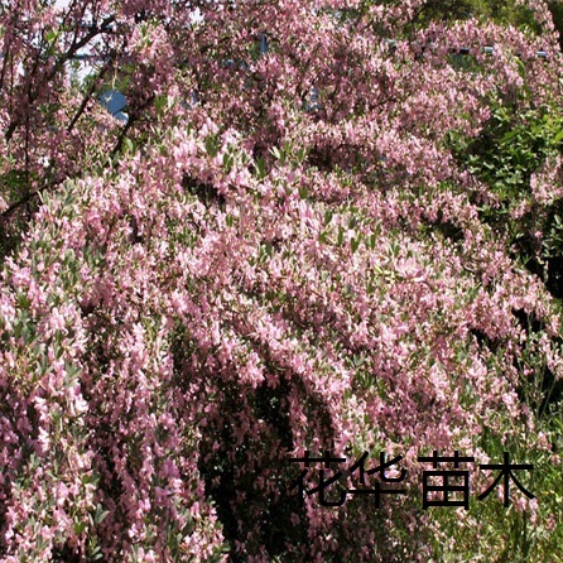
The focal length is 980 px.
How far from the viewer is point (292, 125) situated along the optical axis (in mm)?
4462

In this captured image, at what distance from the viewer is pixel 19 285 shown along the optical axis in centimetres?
267

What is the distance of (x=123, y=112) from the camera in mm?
4903

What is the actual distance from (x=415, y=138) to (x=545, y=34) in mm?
2446

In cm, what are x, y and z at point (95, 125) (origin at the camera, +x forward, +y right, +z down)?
(479, -91, -76)

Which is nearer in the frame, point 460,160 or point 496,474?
point 496,474

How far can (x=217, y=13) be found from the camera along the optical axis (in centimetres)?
453

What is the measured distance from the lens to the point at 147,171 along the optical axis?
10.3 ft

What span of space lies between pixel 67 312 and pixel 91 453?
37 cm

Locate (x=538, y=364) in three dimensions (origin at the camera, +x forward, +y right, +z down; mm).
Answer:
(4640, 1216, 391)

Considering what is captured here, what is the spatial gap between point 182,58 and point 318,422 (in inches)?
82.6

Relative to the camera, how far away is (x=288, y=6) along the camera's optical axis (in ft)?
15.3

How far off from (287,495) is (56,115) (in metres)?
2.25

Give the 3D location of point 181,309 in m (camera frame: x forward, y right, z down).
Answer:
(2.92, -0.30, 0.08)

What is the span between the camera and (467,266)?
4.73 meters

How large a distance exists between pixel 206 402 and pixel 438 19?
3.77 metres

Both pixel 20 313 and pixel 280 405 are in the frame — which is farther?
pixel 280 405

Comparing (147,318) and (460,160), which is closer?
(147,318)

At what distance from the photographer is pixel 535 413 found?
459 cm

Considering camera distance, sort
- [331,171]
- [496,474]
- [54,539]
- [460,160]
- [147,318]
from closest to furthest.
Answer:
[54,539] < [147,318] < [496,474] < [331,171] < [460,160]

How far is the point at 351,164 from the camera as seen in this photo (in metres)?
4.85

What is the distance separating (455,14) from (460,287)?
342cm

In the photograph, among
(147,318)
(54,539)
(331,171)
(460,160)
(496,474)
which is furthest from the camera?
(460,160)
